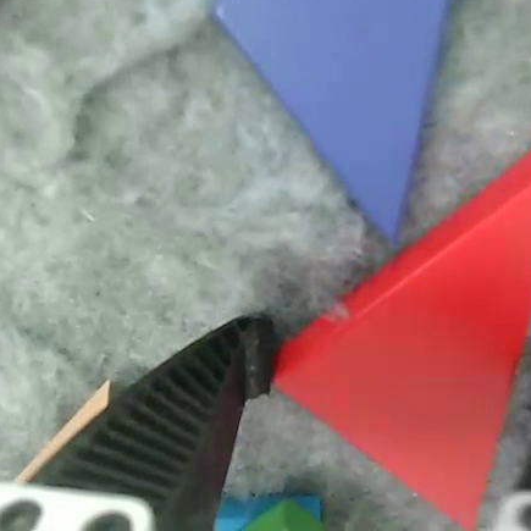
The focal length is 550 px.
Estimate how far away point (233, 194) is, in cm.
10.1
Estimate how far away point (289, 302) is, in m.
0.112
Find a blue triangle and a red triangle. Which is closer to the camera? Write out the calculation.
Blue triangle: at (337, 23), depth ≈ 8.0 cm
Red triangle: at (408, 372), depth ≈ 10.9 cm
Comparison: 8.0 < 10.9
Answer: blue triangle
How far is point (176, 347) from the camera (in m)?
0.118
